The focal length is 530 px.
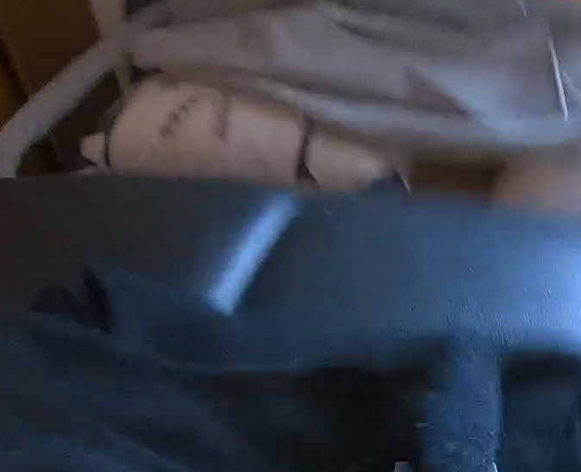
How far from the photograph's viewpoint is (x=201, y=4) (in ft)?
2.990

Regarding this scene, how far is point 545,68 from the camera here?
1.831 ft

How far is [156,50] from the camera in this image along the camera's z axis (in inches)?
32.45

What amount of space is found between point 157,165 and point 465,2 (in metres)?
0.445

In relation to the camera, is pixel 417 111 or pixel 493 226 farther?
pixel 417 111

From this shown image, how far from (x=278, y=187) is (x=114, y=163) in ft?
1.395

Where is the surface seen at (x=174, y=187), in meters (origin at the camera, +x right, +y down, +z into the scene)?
(-0.098, -0.042, 0.431)

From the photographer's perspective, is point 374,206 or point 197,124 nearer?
point 374,206

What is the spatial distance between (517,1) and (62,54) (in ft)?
3.836

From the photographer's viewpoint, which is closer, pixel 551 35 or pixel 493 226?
pixel 493 226

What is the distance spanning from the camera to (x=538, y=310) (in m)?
0.258

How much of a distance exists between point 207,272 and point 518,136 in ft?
1.132

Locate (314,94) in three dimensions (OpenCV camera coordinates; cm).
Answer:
(2.3, -17.4, 63.4)

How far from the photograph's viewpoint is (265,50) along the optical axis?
686mm

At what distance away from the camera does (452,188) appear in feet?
1.899

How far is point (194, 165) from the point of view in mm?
667

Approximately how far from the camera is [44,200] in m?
0.489
